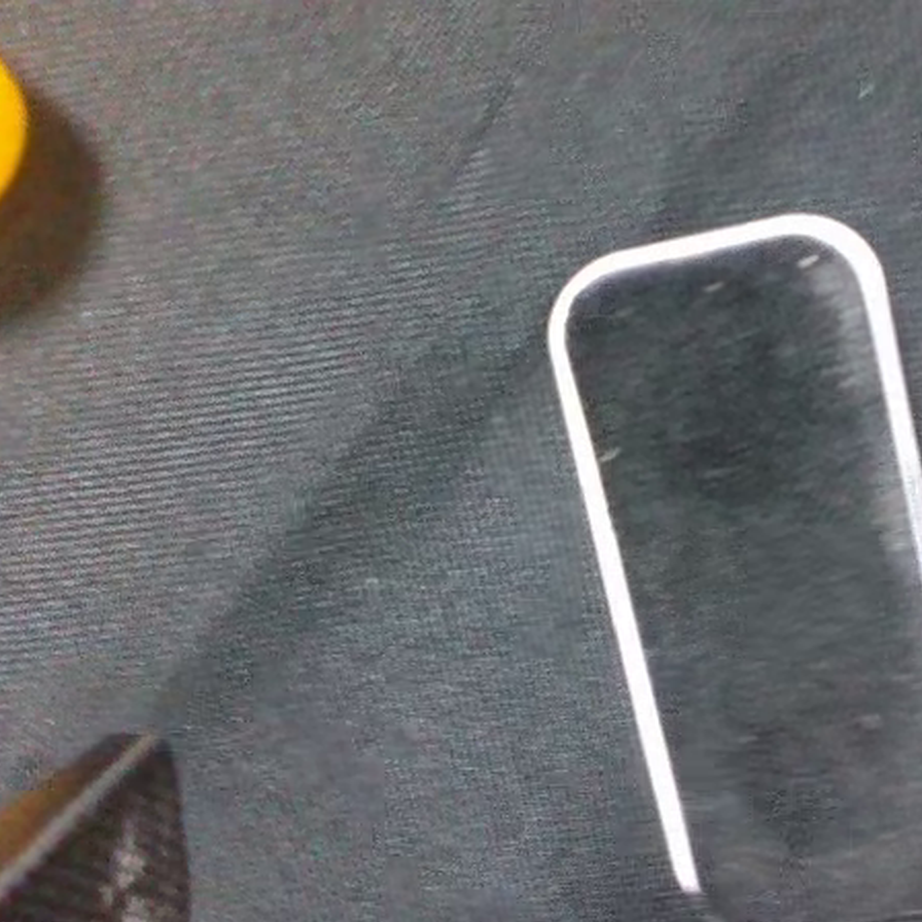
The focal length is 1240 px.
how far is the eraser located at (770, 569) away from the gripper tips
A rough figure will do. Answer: I'd put it at 12 centimetres.
